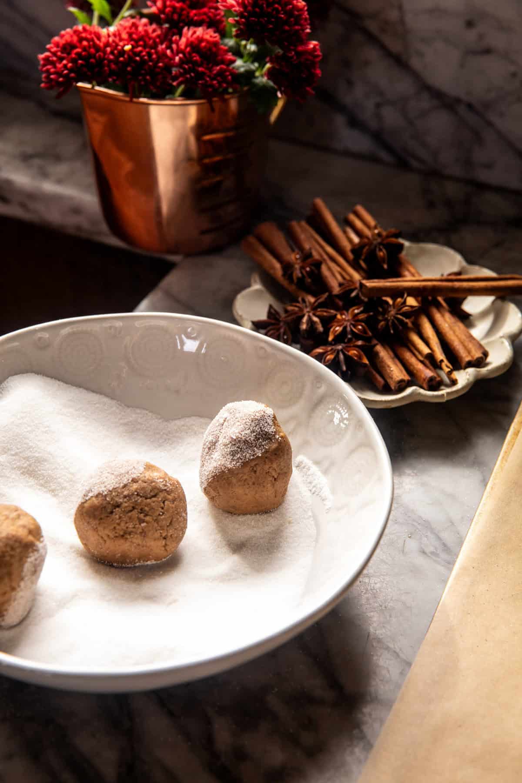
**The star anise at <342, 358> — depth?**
48.4 centimetres

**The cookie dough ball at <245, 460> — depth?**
40.8 centimetres

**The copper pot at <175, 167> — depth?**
53.0 centimetres

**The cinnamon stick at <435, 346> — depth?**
49.6 centimetres

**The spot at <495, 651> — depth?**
39.7 centimetres

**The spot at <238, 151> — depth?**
54.8 centimetres

